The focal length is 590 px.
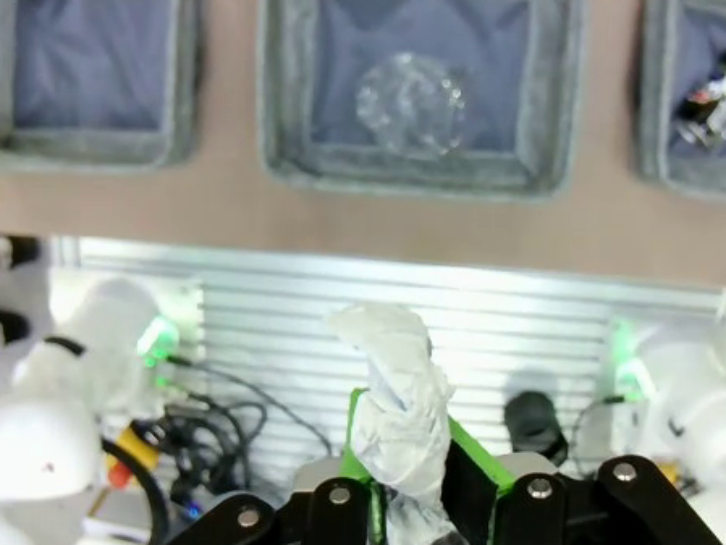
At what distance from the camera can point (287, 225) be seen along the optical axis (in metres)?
0.63

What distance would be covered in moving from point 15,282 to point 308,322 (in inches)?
53.56

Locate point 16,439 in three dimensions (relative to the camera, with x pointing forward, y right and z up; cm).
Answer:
(47.2, -32.4, -15.3)

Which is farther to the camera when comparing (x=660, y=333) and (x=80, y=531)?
(x=80, y=531)

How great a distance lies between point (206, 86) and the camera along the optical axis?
584mm

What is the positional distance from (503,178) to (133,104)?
399 millimetres

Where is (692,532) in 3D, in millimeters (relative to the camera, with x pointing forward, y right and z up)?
(84, 57, -45)

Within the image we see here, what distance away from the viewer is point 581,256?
24.22 inches

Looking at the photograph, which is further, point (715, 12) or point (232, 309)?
point (232, 309)

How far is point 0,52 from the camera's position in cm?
57.0

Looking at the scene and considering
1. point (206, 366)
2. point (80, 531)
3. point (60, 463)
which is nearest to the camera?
point (60, 463)

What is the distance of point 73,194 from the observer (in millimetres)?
635

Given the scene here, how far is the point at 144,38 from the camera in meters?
0.56

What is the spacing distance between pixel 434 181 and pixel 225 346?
429 millimetres

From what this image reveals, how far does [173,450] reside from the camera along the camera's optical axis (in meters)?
0.89

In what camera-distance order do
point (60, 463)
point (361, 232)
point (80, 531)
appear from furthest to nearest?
point (80, 531), point (361, 232), point (60, 463)

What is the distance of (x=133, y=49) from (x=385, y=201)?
1.043 feet

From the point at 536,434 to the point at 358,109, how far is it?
502 mm

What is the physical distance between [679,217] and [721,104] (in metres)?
0.14

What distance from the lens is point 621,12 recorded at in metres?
0.52

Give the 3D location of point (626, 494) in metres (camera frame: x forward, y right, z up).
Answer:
(0.097, 0.048, -0.041)

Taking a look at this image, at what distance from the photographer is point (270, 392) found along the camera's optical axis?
0.86 metres

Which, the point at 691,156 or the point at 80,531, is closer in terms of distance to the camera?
the point at 691,156
